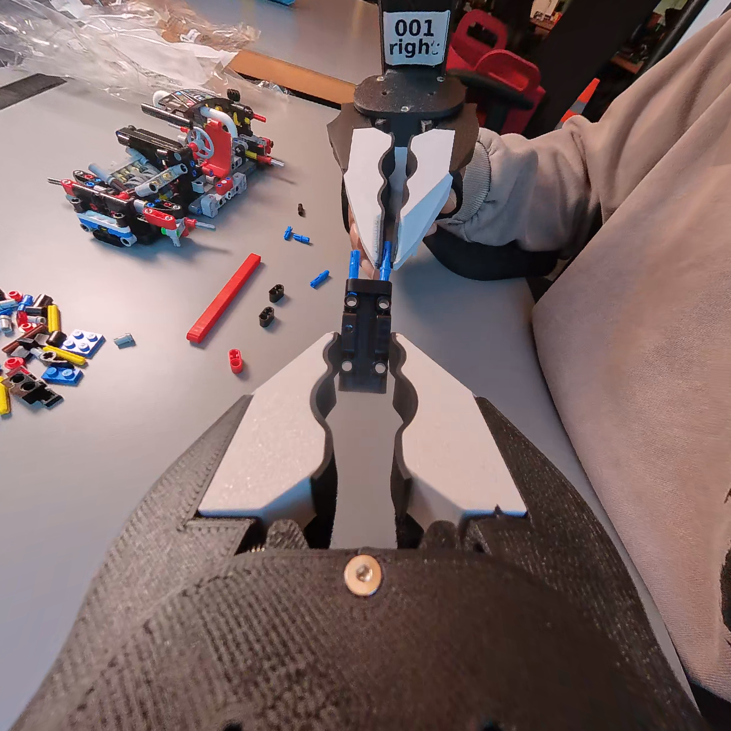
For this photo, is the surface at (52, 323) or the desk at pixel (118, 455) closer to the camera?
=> The desk at pixel (118, 455)
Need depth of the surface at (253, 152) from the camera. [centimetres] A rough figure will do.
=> 34 cm
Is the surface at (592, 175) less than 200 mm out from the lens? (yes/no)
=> No
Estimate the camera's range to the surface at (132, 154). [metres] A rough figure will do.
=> 0.26 m
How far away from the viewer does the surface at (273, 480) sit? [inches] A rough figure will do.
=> 3 in
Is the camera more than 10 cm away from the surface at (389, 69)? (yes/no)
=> Yes
